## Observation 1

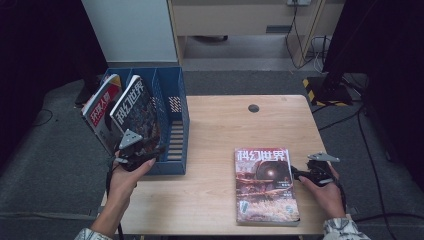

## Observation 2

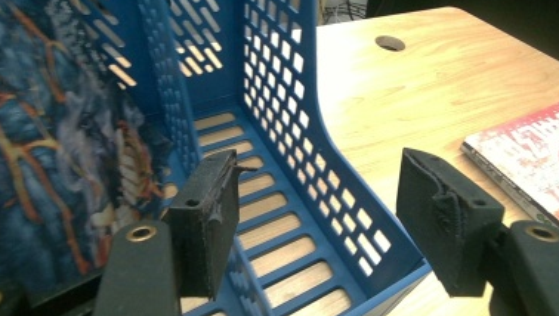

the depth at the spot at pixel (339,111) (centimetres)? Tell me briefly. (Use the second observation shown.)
I'd say 37.9 centimetres.
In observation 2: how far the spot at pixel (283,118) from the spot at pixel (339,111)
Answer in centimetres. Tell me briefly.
Estimated: 13.2 centimetres.
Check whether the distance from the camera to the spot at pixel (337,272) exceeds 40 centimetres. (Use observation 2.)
No.
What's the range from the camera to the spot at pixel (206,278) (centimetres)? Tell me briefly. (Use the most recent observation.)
I'd say 7.3 centimetres.
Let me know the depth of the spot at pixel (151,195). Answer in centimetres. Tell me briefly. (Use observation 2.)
Close to 24.7 centimetres.
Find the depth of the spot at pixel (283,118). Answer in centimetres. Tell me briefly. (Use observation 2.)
The camera is 26.8 centimetres from the spot at pixel (283,118).
